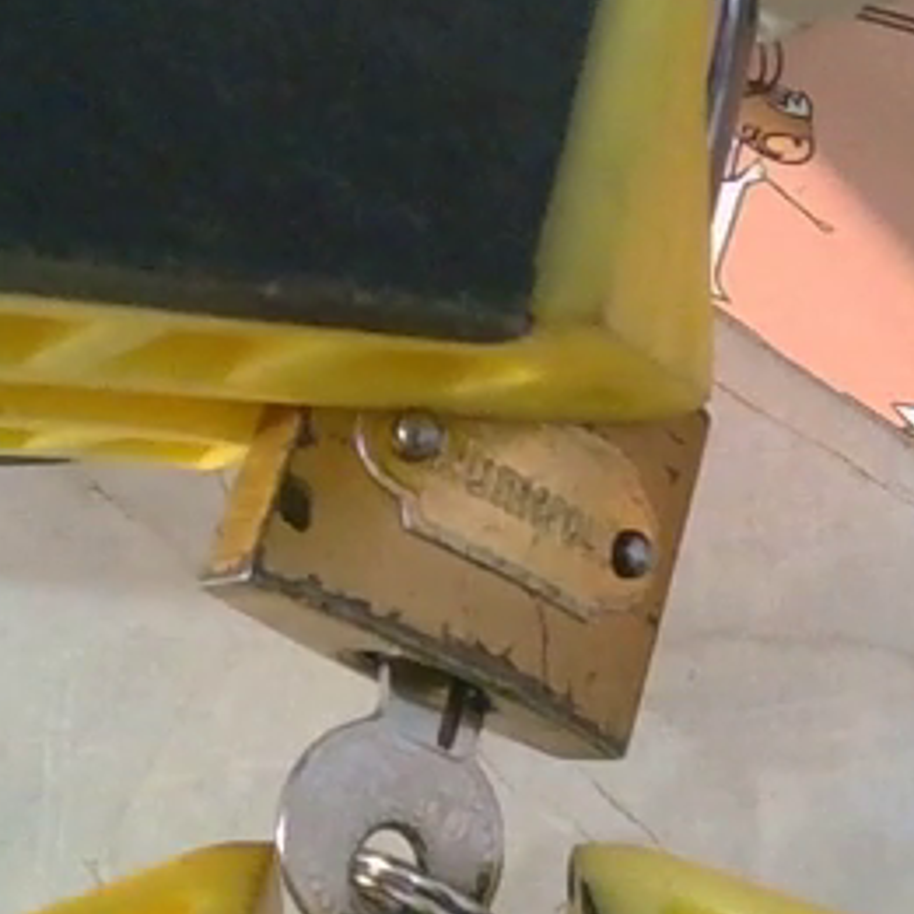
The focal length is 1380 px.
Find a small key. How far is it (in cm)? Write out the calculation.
Location: (386, 775)
Opposite edges: (281, 812), (499, 812)
Apparent size = 499 - 281 = 218 px
True size ~ 1.4 cm
Distance = focal length * true size / apparent size = 1380 * 1.4 / 218 = 8.9 cm
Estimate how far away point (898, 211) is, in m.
0.139
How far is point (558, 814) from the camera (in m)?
0.134
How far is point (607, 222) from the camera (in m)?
0.062
